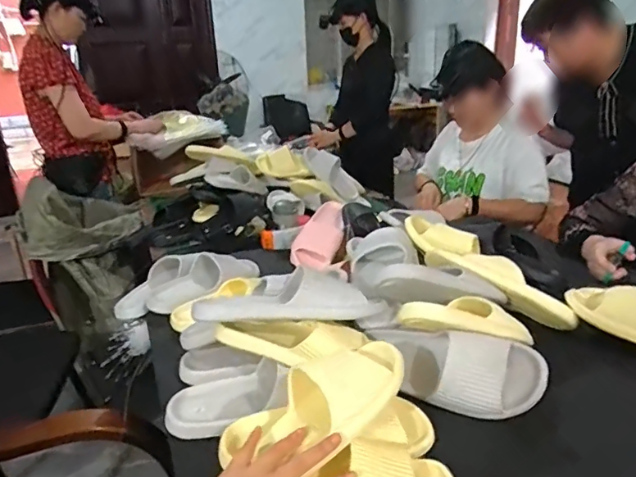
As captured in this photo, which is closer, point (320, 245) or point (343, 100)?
point (320, 245)

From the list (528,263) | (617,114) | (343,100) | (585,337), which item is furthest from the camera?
(343,100)

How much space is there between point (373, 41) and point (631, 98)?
130.8 centimetres

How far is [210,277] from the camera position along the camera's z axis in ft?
3.426

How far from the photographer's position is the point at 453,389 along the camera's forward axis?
24.66 inches

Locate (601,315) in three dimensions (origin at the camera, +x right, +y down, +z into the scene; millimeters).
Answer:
(449, 123, 766)

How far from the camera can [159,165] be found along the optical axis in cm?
226.3

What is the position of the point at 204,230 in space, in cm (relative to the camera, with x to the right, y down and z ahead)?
(-38.8, -2.7, 165.2)

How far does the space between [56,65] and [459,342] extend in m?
1.986

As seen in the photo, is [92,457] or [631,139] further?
[92,457]

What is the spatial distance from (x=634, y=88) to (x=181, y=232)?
1415mm

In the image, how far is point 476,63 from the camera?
1455 millimetres

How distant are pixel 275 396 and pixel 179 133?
1862 mm

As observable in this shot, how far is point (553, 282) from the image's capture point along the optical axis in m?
0.969

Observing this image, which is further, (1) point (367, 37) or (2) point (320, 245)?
(1) point (367, 37)

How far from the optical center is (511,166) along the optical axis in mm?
1553

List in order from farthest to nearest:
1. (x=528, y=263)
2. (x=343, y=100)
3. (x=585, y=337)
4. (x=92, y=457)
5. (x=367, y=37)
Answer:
1. (x=343, y=100)
2. (x=367, y=37)
3. (x=92, y=457)
4. (x=528, y=263)
5. (x=585, y=337)

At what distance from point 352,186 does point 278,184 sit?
27.3 centimetres

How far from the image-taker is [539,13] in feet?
4.622

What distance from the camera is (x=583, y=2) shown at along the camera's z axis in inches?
52.98

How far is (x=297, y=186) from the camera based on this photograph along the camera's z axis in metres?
1.762

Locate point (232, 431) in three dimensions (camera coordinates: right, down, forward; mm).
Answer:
(-106, 238, 597)

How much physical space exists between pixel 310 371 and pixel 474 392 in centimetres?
22.4
